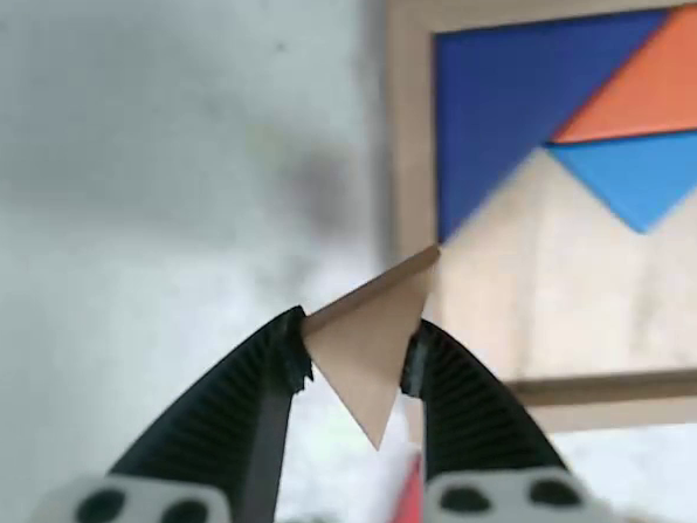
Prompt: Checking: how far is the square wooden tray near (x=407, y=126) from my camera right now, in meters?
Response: 0.121m

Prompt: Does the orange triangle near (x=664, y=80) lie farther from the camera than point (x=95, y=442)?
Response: no

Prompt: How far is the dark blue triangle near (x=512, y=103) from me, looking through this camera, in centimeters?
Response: 11.9cm

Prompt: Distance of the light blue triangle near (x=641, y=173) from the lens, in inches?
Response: 4.9in

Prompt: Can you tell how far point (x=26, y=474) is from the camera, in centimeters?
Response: 16.8cm

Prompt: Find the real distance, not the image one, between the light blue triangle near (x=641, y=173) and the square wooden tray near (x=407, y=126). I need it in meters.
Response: 0.057m

